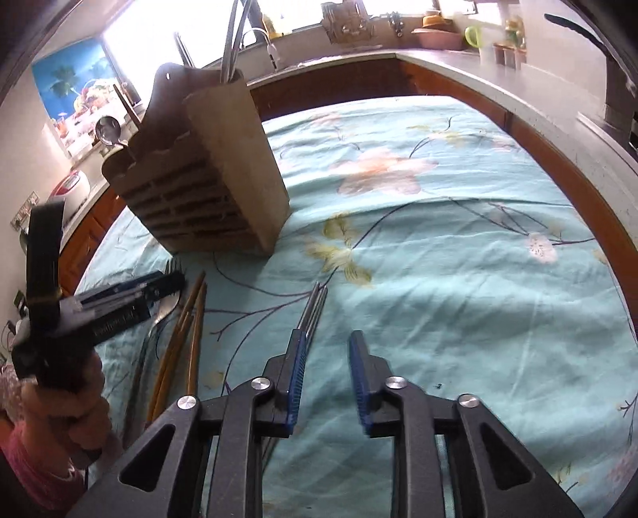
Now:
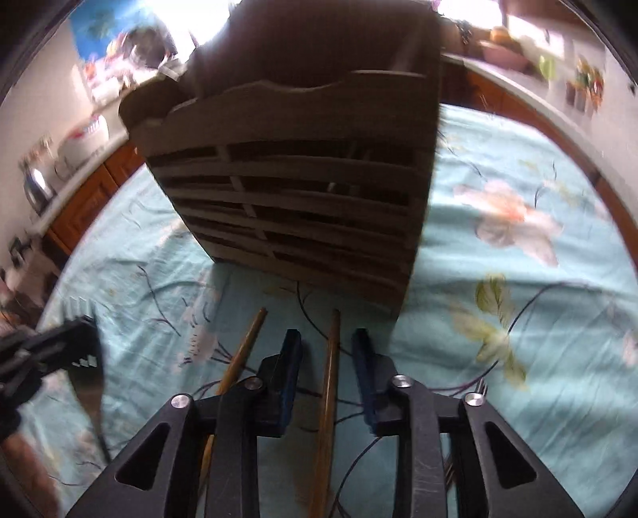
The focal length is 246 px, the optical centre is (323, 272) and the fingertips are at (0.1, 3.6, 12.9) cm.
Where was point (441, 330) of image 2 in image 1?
[296, 258]
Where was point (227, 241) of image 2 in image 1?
[172, 234]
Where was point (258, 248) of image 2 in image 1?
[185, 232]
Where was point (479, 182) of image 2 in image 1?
[354, 155]
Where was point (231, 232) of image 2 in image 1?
[171, 228]
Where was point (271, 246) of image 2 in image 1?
[190, 229]
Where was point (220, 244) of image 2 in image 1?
[170, 237]
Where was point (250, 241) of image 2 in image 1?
[181, 230]
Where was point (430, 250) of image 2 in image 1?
[299, 212]
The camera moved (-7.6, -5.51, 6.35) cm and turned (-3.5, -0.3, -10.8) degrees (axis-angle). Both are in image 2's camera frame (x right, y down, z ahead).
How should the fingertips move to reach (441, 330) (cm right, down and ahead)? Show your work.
Match in image 1: (296, 258)
Lens distortion: too large to triangulate
Estimated depth ≈ 11.3 cm
Right of the camera ≈ 6.0 cm
Down from the camera ≈ 3.0 cm
Offset = (right, down, depth) - fingertips = (6.0, 3.0, 11.3) - (0.1, 3.6, 12.9) = (5.9, -0.6, -1.6) cm
Between the fingers? no
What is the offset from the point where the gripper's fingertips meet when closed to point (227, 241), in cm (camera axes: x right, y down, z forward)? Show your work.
Match in image 1: (172, 234)
Lens distortion: too large to triangulate
Estimated depth ≈ 13.2 cm
Right of the camera ≈ -5.5 cm
Down from the camera ≈ -1.8 cm
Offset = (right, down, depth) - fingertips = (-5.5, -1.8, 13.2) - (0.1, 3.6, 12.9) = (-5.6, -5.4, 0.3) cm
Between the fingers? no
